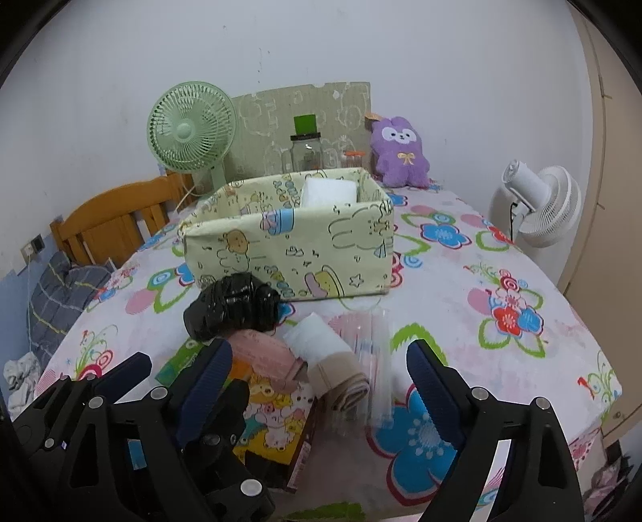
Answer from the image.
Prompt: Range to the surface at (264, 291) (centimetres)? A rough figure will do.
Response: ~21 cm.

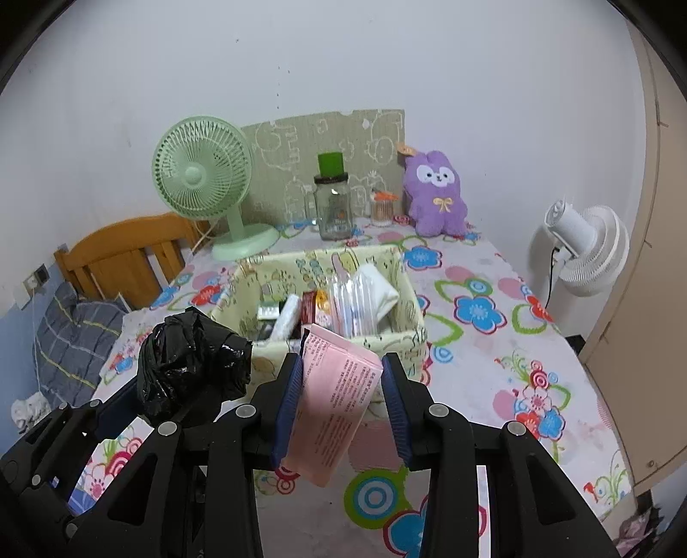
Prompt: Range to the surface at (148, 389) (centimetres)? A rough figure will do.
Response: ~9 cm.

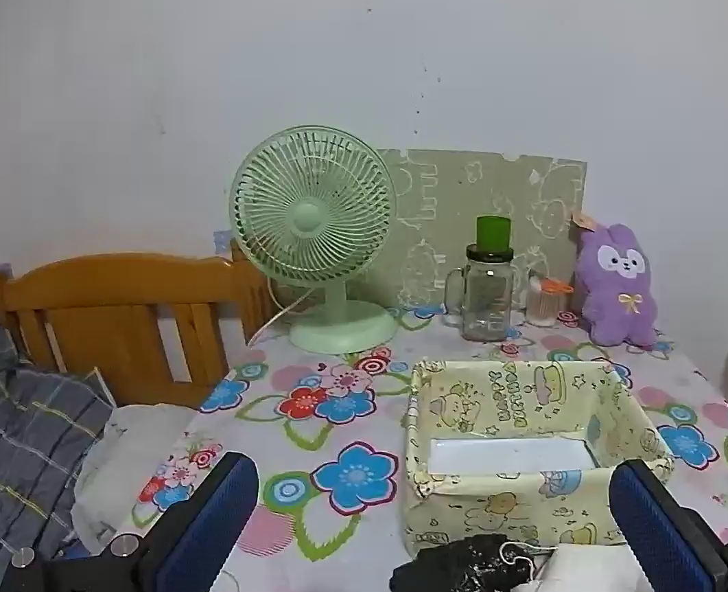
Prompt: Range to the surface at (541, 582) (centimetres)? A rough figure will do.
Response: ~21 cm.

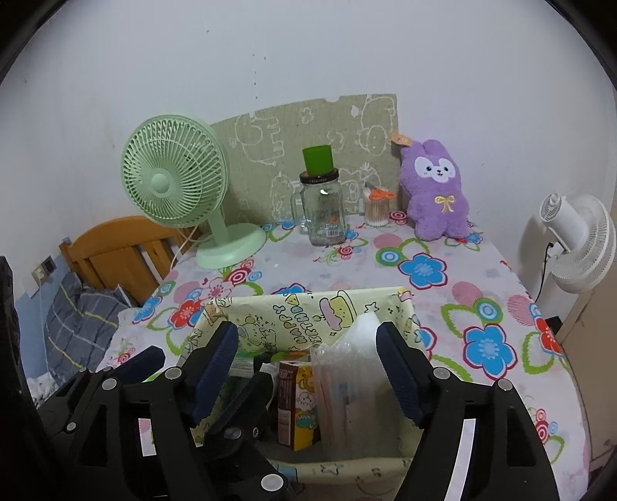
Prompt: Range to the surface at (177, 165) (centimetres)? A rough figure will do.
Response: ~31 cm.

